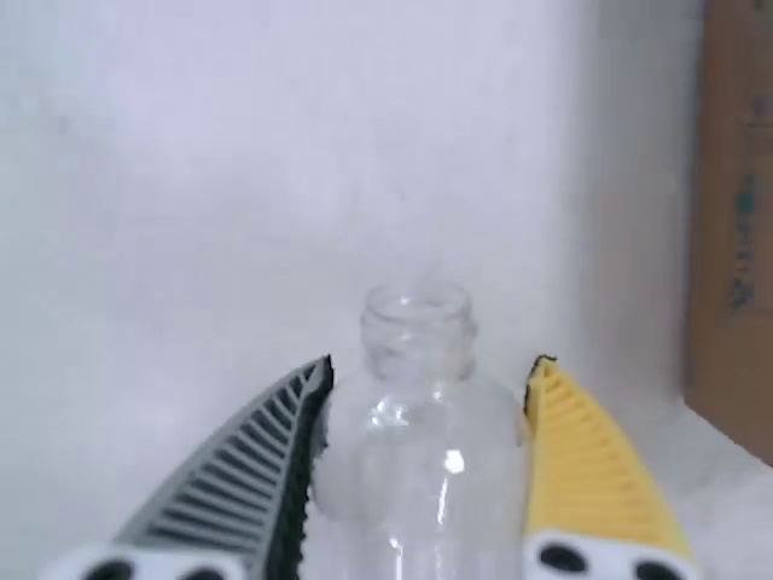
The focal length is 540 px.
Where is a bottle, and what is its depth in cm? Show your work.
Position in the image: (419, 477)
Edges: (329, 430), (519, 430)
Size in the image = 519 - 329 = 190 px
Physical size ≈ 3.6 cm
Distance = focal length × physical size / size in the image = 540 × 3.6 / 190 = 10.2 cm
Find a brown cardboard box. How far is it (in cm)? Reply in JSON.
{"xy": [731, 266], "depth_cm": 12.9}
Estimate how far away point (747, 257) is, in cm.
12.3
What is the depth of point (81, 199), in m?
0.154
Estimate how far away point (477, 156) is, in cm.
14.4
